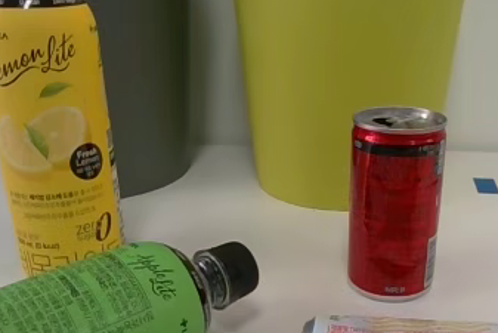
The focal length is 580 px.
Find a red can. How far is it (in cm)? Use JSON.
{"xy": [398, 169], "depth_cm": 30.6}
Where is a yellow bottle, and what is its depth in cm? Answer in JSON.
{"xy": [37, 54], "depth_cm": 29.2}
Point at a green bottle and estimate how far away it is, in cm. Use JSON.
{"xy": [133, 317], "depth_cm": 23.9}
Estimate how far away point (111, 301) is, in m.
0.237
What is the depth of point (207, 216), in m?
0.455
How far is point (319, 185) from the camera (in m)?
0.460
